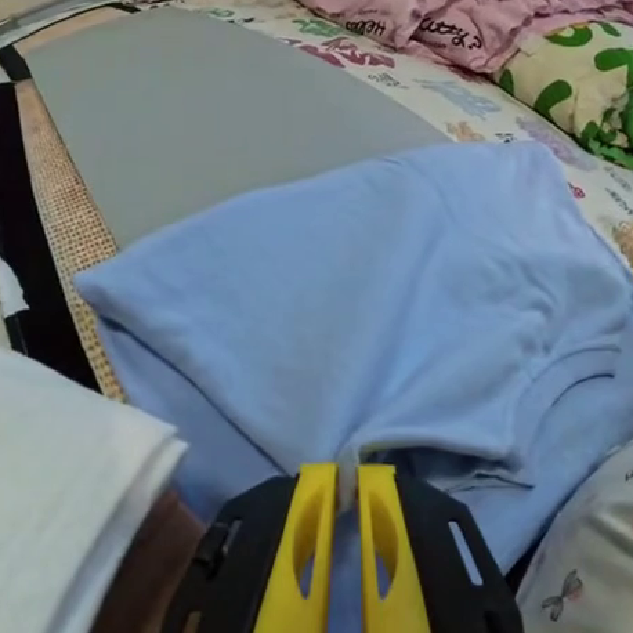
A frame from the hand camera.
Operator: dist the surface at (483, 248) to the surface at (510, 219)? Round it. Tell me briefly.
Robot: It comes to 4 inches.
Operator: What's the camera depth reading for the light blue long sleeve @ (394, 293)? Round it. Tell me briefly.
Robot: Approximately 14 inches.
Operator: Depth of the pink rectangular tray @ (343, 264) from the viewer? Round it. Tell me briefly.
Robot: This photo doesn't show any pink rectangular tray.
